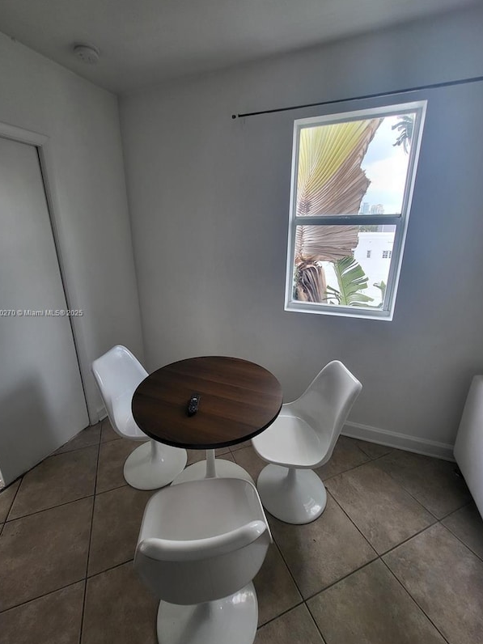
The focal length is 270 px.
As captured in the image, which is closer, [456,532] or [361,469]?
[456,532]

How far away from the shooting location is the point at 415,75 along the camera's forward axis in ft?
4.76

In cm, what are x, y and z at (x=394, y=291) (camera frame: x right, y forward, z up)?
(102, 182, 21)

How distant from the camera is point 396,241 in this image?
5.78 ft

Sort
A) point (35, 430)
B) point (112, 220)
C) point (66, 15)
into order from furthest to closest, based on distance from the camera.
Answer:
point (112, 220)
point (35, 430)
point (66, 15)

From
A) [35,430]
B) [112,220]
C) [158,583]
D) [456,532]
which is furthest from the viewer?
[112,220]

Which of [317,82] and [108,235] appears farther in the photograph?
[108,235]

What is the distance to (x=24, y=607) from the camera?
119cm

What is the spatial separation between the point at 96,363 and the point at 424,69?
8.18 ft

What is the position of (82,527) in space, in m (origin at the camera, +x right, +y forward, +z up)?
(-0.88, 1.49, -1.12)

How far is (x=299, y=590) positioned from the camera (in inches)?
49.7

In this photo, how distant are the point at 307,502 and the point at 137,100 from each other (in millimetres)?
3046

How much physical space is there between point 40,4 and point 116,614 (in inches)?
109

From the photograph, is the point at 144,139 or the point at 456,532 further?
the point at 144,139

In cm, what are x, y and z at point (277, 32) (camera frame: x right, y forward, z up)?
(20, 145, 162)

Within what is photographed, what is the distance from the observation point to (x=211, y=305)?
230cm

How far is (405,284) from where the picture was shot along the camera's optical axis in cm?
175

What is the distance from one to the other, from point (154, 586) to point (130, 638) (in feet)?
2.13

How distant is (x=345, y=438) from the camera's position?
2179 millimetres

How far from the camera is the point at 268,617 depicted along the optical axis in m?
1.17

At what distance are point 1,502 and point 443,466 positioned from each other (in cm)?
285

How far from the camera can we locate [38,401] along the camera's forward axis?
1854 millimetres

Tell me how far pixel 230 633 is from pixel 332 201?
230 centimetres
